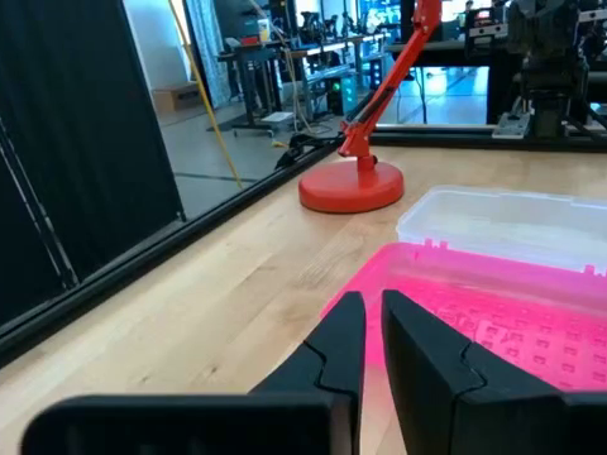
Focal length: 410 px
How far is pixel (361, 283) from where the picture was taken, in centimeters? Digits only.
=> 35.2
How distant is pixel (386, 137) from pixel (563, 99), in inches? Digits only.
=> 12.1
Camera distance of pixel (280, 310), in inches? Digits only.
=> 14.4
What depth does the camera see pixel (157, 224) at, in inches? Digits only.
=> 102.2
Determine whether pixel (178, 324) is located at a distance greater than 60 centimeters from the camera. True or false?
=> false
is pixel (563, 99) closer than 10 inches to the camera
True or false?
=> false
